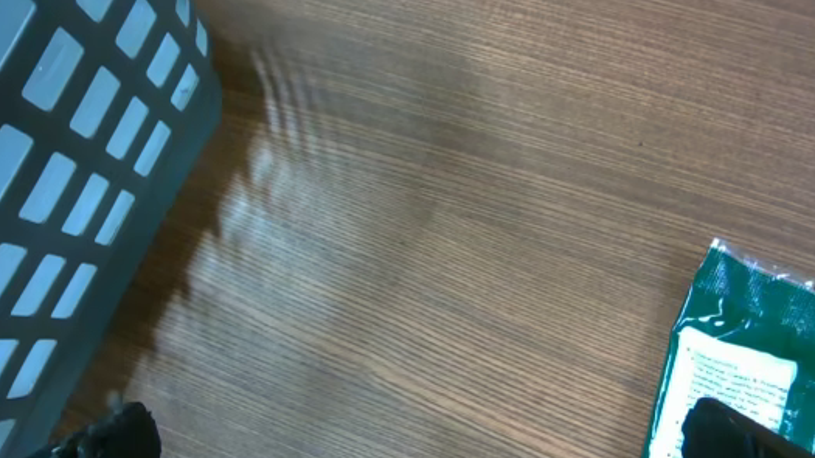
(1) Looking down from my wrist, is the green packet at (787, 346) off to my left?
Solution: No
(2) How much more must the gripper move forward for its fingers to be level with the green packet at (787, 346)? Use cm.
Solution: 12.1 cm
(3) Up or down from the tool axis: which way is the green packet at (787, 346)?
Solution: Down
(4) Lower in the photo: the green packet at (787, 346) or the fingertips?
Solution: The fingertips
